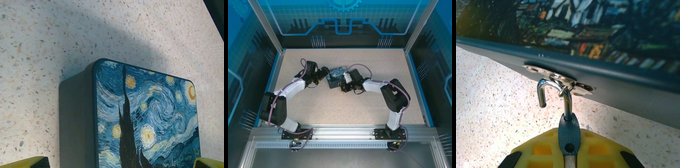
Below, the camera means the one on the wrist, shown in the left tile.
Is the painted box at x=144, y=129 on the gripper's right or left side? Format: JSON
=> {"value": "right"}
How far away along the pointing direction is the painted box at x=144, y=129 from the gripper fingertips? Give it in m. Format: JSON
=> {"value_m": 0.072}
